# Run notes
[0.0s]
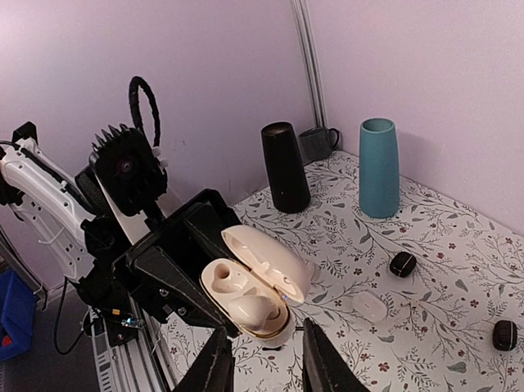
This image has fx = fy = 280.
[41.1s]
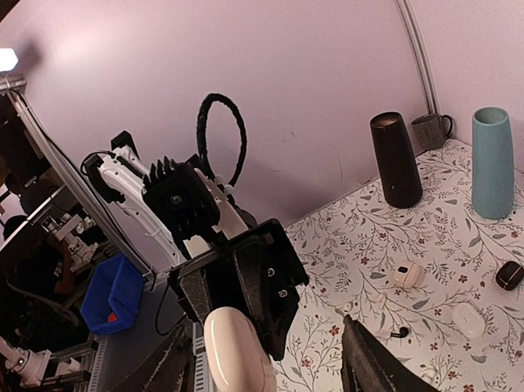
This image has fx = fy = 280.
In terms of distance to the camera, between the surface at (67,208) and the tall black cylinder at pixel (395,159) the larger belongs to the surface at (67,208).
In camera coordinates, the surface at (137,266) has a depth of 32 inches.
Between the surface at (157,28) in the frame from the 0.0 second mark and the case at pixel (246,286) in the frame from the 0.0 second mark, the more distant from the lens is the surface at (157,28) in the frame from the 0.0 second mark.
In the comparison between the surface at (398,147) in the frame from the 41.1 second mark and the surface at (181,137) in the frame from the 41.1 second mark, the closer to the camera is the surface at (398,147) in the frame from the 41.1 second mark.
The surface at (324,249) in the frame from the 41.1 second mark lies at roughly 24 inches from the camera.
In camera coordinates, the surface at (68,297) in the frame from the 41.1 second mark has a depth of 50 inches.
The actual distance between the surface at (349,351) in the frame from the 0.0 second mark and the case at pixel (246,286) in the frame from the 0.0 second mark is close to 14 inches.
